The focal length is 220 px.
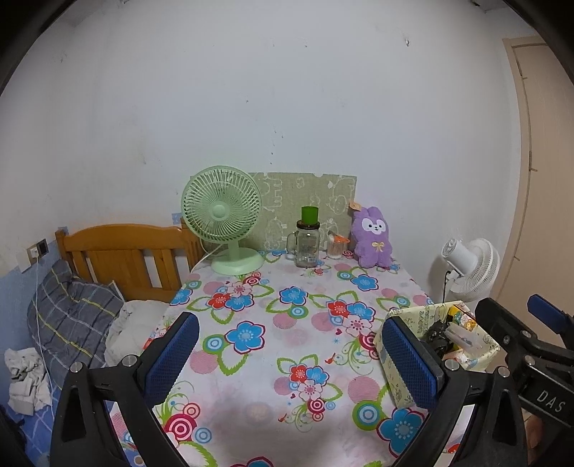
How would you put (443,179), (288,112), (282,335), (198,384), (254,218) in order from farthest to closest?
(443,179)
(288,112)
(254,218)
(282,335)
(198,384)

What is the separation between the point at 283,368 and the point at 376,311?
27.0 cm

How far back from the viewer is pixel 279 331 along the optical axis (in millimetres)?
439

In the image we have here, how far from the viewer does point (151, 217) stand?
2.425 feet

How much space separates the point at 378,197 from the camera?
2.476 ft

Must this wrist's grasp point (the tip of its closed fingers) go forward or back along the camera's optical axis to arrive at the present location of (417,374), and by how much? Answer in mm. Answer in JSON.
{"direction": "back", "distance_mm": 63}

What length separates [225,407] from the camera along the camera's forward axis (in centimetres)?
26.9

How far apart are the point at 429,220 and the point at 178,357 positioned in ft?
3.19

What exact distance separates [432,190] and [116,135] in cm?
130.4

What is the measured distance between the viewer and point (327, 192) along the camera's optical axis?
2.447ft

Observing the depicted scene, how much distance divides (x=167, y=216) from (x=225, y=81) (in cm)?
53.8

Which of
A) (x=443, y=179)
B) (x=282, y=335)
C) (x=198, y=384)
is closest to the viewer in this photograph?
(x=198, y=384)

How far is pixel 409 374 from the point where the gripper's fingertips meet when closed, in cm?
7.9

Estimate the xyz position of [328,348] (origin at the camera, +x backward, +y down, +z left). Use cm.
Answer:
(-39.5, 18.8, -7.5)

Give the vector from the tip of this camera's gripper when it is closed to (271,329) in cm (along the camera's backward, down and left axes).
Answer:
(-31.2, 13.0, 3.8)

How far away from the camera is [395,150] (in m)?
0.68

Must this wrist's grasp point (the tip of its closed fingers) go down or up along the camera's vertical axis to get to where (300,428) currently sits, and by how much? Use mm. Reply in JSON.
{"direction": "down", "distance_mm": 220}

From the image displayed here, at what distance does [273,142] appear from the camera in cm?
66.8

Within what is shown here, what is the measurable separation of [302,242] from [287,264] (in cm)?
9.8

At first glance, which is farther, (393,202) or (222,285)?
(393,202)

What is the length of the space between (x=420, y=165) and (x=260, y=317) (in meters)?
0.78

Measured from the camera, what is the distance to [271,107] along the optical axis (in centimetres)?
61.6

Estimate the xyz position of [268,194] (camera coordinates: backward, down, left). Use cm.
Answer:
(-74.2, -19.4, 7.1)

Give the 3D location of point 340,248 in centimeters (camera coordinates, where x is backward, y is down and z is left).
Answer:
(-74.2, -0.8, -17.5)

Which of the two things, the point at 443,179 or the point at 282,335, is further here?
the point at 443,179

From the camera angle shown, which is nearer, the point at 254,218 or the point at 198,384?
the point at 198,384

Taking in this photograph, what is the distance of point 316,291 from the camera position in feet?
1.89
